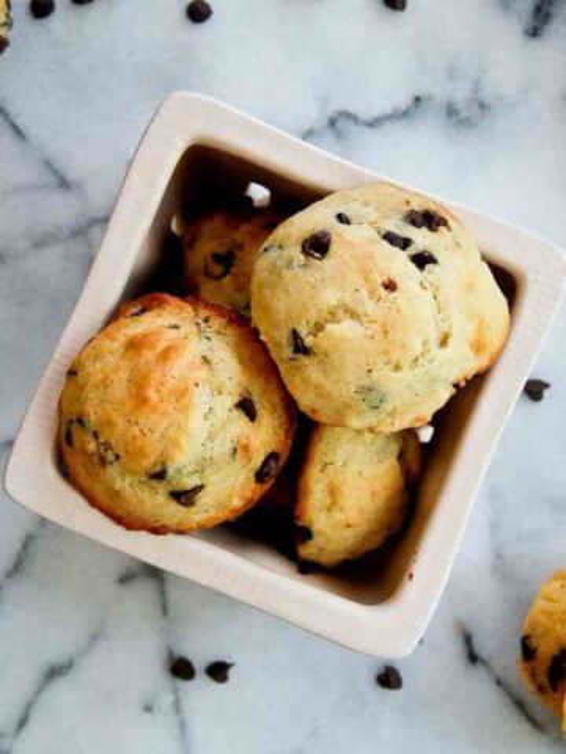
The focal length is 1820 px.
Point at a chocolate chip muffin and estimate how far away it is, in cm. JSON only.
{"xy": [374, 308], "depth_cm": 48.7}
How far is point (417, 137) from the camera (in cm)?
63.8
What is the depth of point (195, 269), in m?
0.55
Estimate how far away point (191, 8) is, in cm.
62.9
